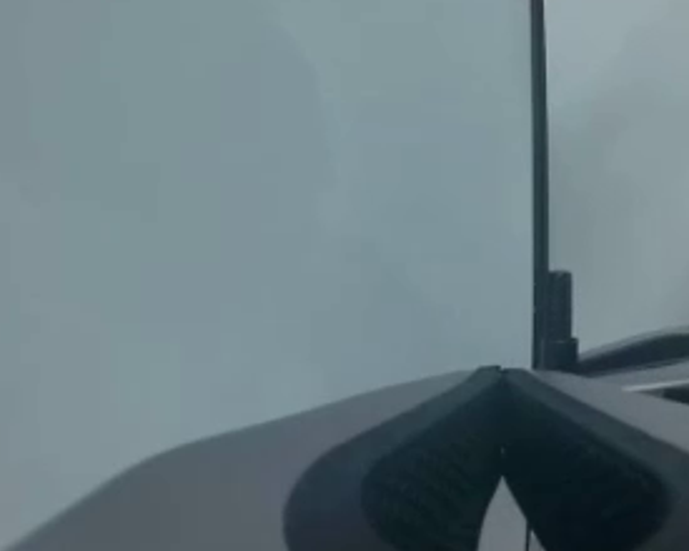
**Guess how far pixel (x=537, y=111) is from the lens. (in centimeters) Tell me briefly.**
From the viewpoint of this photo, pixel (x=537, y=111) is 24.0 centimeters away.

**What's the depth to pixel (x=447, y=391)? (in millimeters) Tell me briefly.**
The camera sees pixel (x=447, y=391) at a depth of 99 millimeters.

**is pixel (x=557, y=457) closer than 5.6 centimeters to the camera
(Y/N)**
N.

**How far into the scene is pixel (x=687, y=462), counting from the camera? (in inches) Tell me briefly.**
The camera is separated from pixel (x=687, y=462) by 1.9 inches.

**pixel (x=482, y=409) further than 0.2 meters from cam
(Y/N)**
N.

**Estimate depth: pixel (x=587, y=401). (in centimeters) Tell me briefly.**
The camera sees pixel (x=587, y=401) at a depth of 8.1 centimeters.

